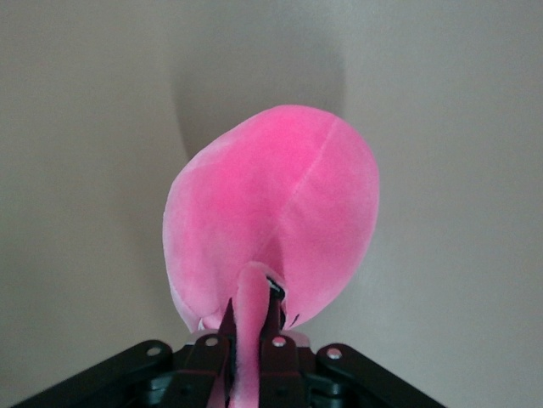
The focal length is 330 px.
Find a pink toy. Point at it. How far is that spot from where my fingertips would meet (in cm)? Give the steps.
Where the fingertips would meet: at (253, 332), depth: about 16.4 cm
Pink toy: at (276, 201), depth: about 16.8 cm
Forward = object depth - fingertip depth = 16.8 - 16.4 = 0.4 cm
Right of the fingertips: about 1.1 cm
Down from the fingertips: about -6.5 cm
Distance = sqrt(forward^2 + right^2 + down^2) = sqrt(0.4^2 + 1.1^2 + (-6.5)^2) = 6.6 cm
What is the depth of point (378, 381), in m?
0.098
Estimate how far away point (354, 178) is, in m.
0.184
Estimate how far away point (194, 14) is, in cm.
27.4
